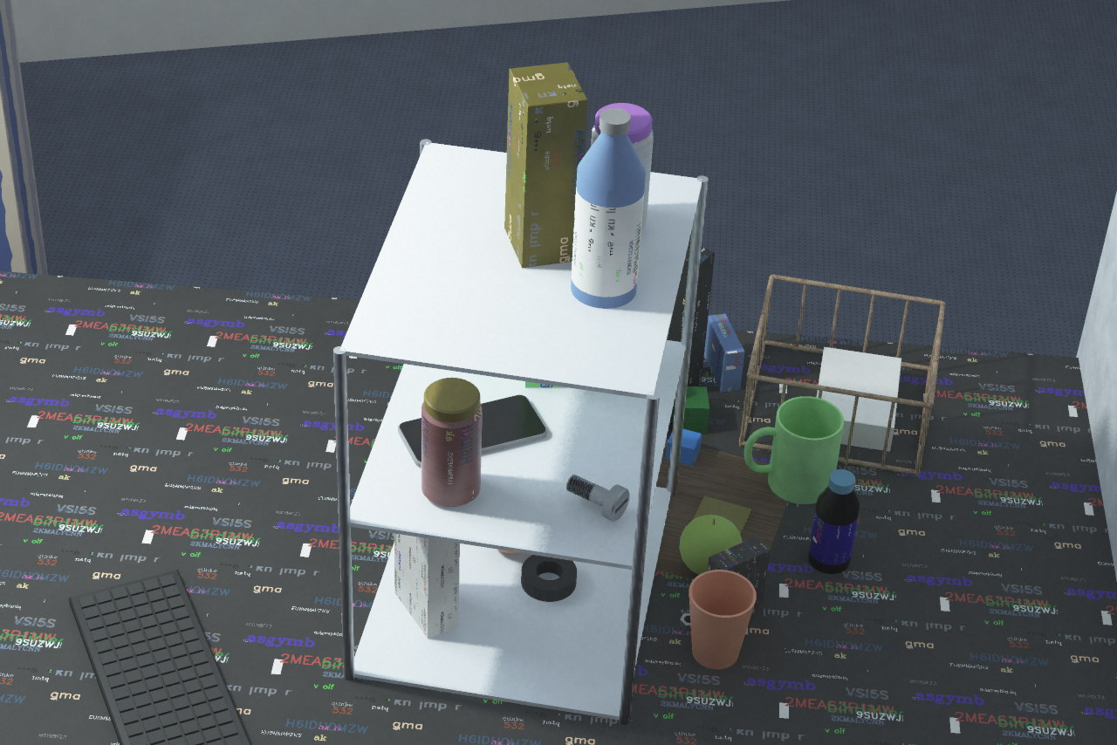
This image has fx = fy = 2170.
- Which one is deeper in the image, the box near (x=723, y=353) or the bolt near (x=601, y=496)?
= box
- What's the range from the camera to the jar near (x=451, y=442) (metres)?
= 2.27
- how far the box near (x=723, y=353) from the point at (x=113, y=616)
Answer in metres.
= 0.86
